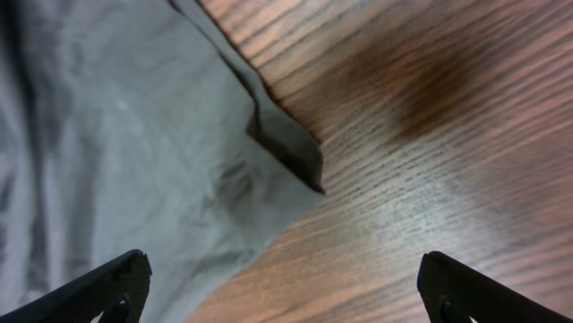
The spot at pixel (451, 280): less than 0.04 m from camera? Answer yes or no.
no
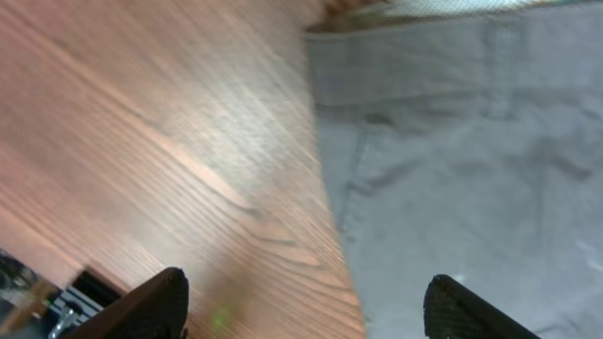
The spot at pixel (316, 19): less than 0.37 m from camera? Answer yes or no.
yes
